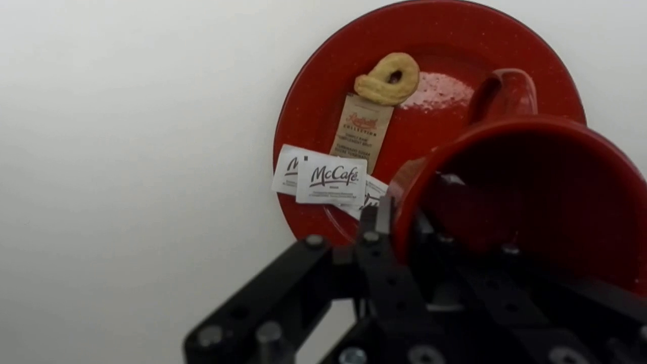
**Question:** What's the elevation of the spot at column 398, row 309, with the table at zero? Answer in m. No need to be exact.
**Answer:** It's 0.26 m up.

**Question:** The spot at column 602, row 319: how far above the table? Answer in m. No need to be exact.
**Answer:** It's 0.25 m up.

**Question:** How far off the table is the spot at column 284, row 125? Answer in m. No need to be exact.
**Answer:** It's 0.02 m up.

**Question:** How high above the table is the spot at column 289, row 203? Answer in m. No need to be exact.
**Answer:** It's 0.02 m up.

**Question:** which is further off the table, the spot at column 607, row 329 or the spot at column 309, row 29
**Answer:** It's the spot at column 607, row 329.

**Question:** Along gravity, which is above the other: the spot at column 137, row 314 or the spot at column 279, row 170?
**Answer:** It's the spot at column 279, row 170.

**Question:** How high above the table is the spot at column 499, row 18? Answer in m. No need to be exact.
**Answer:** Its height is 0.02 m.

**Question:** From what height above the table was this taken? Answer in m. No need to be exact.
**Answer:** It's 0.34 m up.

